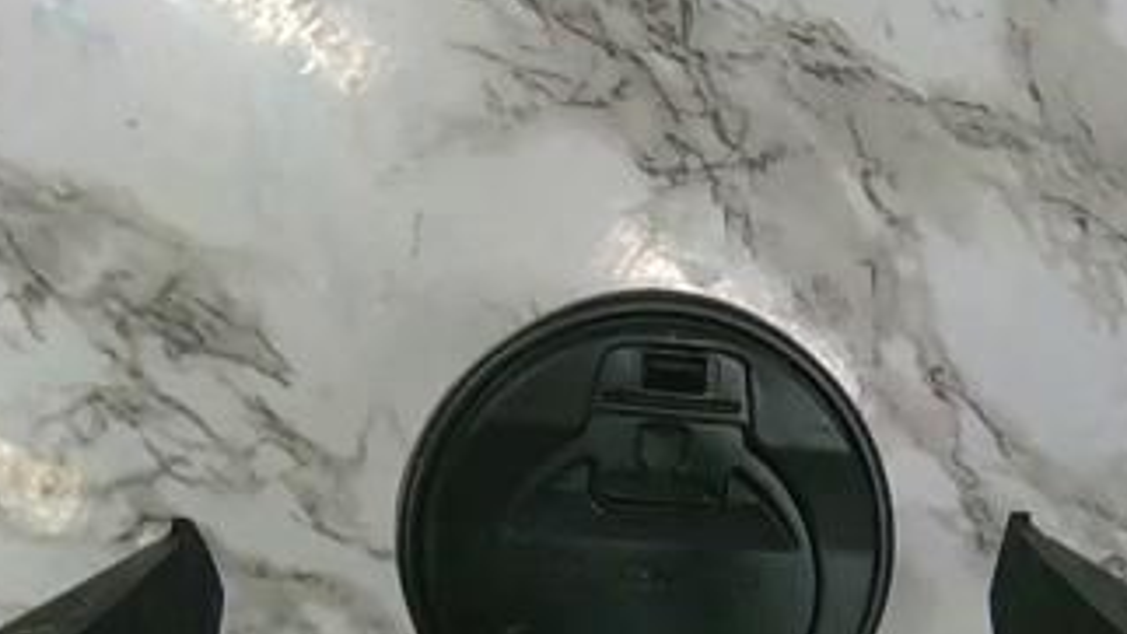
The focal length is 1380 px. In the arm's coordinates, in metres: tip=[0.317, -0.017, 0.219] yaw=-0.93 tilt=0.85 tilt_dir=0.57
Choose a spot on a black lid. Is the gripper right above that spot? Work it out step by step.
Black lid: at (642, 502)
Where the gripper would land: (581, 487)
Gap right in the picture ≈ 0.011 m
Gap up in the picture ≈ -0.003 m
Picture right, in the arm's axes = (cos(yaw), sin(yaw)) = (cos(-0.93), sin(-0.93)) = (0.598, -0.802)
Picture up, in the arm's axes = (-sin(yaw), cos(yaw)) = (0.802, 0.598)
Move = gap right * picture right + gap up * picture up = 0.011 * (0.598, -0.802) + (-0.003) * (0.802, 0.598) = (0.004, -0.011) m
Goal = tip + move = (0.317, -0.017) + (0.004, -0.011) = (0.321, -0.028) m
Length of the move = sqrt(0.004^2 + (-0.011)^2) = 0.012 m
Lined up (within 0.02 m)? 0.012 < 0.02, so yes
